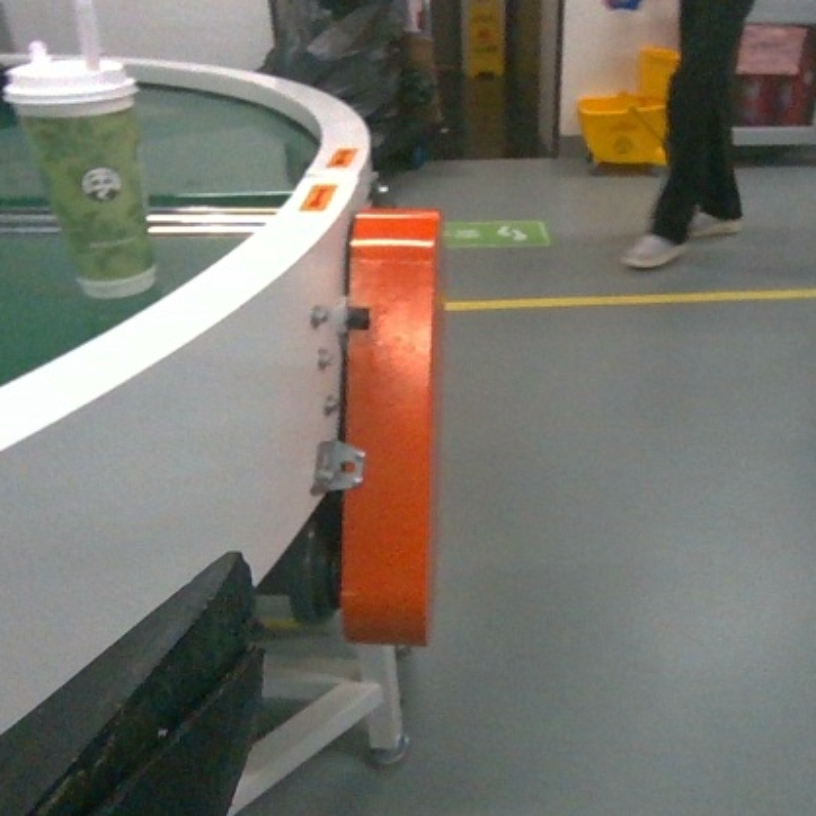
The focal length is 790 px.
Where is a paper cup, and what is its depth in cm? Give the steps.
Position in the image: (81, 170)
Endpoints: (55, 56), (148, 290)
Span in the image = sqrt((148 - 55)^2 + (290 - 56)^2) = 252 px
True span: about 18.9 cm
Depth = focal length * true span / span in the image = 790 * 18.9 / 252 = 59.2 cm
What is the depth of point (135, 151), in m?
0.626
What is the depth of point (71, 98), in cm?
56.7
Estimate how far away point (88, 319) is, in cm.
61.8
